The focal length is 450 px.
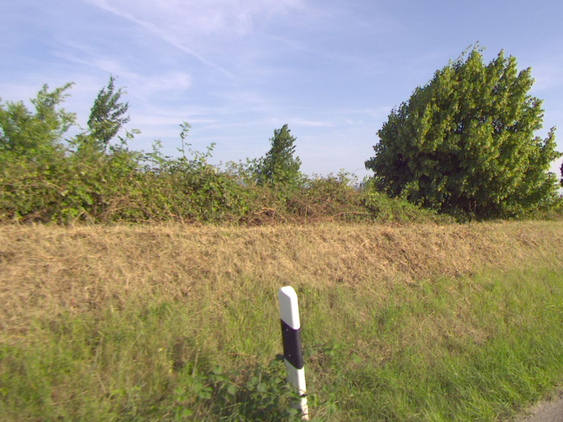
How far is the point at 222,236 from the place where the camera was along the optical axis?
4714mm

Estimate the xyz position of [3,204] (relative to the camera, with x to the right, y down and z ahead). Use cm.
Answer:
(-324, -7, 565)

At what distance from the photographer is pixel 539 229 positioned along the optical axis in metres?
8.92

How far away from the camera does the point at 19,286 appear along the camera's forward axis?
3.37 metres

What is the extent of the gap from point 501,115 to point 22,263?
485 inches

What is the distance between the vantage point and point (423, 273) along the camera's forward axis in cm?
550

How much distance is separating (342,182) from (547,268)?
4.07 meters

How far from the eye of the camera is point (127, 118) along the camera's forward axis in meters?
26.3

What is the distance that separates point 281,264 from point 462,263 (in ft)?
9.64

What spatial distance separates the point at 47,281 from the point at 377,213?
637cm

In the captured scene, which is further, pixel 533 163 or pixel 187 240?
pixel 533 163

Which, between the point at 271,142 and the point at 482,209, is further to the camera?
the point at 271,142

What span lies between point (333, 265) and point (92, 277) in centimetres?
243

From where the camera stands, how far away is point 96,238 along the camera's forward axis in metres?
4.07

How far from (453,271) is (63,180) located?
5.16 m

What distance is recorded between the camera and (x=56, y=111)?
17.1 metres

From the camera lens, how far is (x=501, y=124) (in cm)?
1251

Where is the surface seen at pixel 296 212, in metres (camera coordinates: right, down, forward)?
(0.30, 0.02, 8.34)

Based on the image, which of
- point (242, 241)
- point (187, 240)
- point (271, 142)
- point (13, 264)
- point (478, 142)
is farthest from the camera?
point (271, 142)

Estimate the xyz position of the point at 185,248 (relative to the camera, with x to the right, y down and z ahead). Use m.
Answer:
(-0.89, 0.34, 4.35)

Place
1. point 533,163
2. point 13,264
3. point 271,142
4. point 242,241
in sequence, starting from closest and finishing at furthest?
point 13,264, point 242,241, point 533,163, point 271,142

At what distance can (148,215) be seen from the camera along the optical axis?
6736 millimetres

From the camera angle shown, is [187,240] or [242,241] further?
[242,241]
